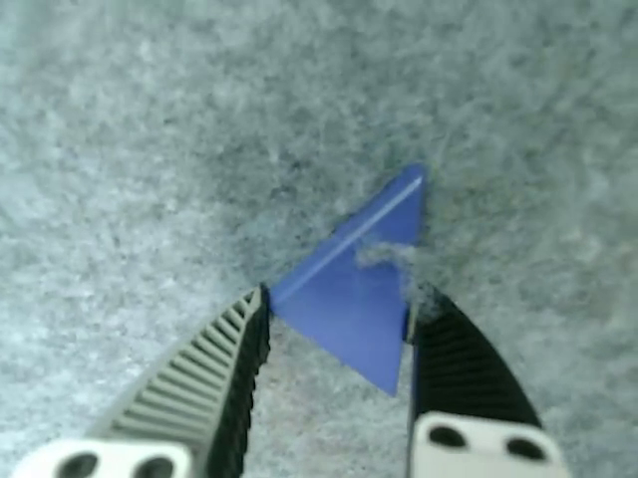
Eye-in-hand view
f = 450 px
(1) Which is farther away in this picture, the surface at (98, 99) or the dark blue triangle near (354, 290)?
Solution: Probably the dark blue triangle near (354, 290).
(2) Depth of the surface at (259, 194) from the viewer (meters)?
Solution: Estimated at 0.103 m.
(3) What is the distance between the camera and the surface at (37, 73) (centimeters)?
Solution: 8.8 cm from the camera.
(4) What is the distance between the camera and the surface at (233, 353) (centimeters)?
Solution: Maybe 9.8 cm.
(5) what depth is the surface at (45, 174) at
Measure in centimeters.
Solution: Estimated at 9.9 cm.
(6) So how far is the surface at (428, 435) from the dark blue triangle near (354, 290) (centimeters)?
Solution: ~4.3 cm
